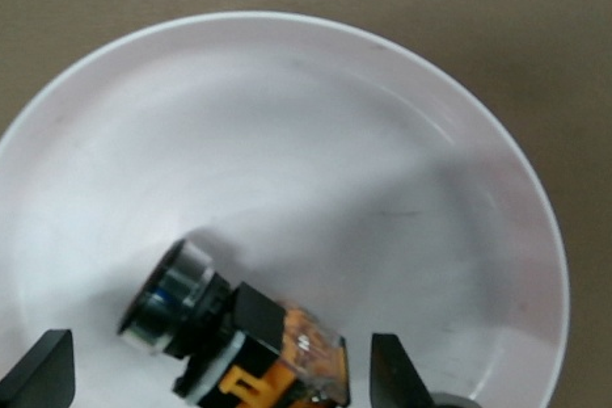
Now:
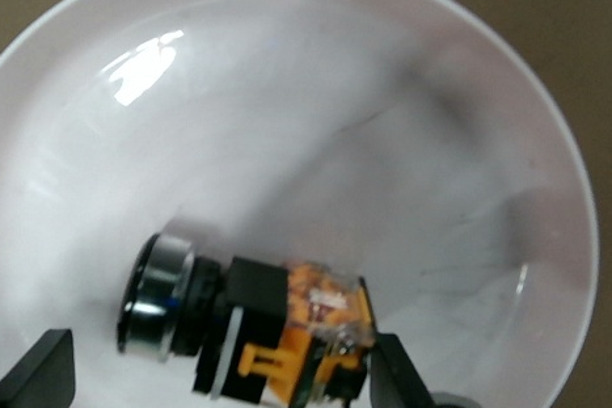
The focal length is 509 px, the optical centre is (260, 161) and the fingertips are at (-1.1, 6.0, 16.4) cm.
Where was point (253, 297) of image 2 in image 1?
[254, 326]
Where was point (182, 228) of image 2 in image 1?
[205, 240]
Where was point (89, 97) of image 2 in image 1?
[180, 93]
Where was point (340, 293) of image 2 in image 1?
[322, 346]
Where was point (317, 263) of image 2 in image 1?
[309, 311]
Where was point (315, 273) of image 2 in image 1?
[305, 320]
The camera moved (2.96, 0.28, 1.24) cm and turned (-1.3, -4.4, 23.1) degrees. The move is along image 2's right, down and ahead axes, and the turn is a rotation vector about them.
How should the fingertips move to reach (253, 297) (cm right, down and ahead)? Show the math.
Match in image 1: (254, 326)
Lens distortion: small
With the camera's turn undone = (254, 326) rotated by (1.3, 4.4, -23.1) degrees = (355, 296)
Shift in x = 355 - 253 = 102 px
Pixels from centre = 355 - 260 = 95 px
Depth = (focal length × move right - pixels from centre × move ahead) / shift = (509 × 2.96 - 95 × 1.24) / 102 = (1506.64 - 117.8) / 102 = 1388.84 / 102 = 13.6 cm
Right of the camera = (x - centre x) × depth / focal length = (253 - 260) × 13.6 / 509 = -0.2 cm
Down from the camera = (y - centre y) × depth / focal length = (297 - 161) × 13.6 / 509 = 3.6 cm
From the fingertips = (right, down, depth) - fingertips = (-0.2, 3.6, 13.6) - (-1.1, 6.0, 16.4) = (0.9, -2.4, -2.8) cm
Between the fingers? no
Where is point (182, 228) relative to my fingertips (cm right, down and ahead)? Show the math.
Match in image 1: (205, 240)
Lens distortion: small
With the camera's turn undone = (205, 240) rotated by (1.3, 4.4, -23.1) degrees = (276, 236)
Shift in x = 276 - 182 = 94 px
Pixels from centre = 276 - 260 = 16 px
Depth = (focal length × move right - pixels from centre × move ahead) / shift = (509 × 2.96 - 16 × 1.24) / 94 = (1506.64 - 19.84) / 94 = 1486.8 / 94 = 15.8 cm
Right of the camera = (x - centre x) × depth / focal length = (182 - 260) × 15.8 / 509 = -2.4 cm
Down from the camera = (y - centre y) × depth / focal length = (228 - 161) × 15.8 / 509 = 2.1 cm
From the fingertips = (right, down, depth) - fingertips = (-2.4, 2.1, 15.8) - (-1.1, 6.0, 16.4) = (-1.3, -3.9, -0.6) cm
Between the fingers? no
